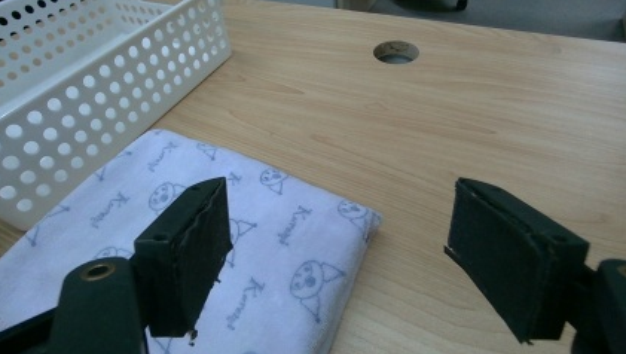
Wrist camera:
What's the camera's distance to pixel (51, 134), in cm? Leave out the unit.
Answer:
22.9
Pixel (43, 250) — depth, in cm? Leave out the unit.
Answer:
19.2
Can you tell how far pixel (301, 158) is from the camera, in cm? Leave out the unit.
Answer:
26.5
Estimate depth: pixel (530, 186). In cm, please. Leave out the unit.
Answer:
22.8
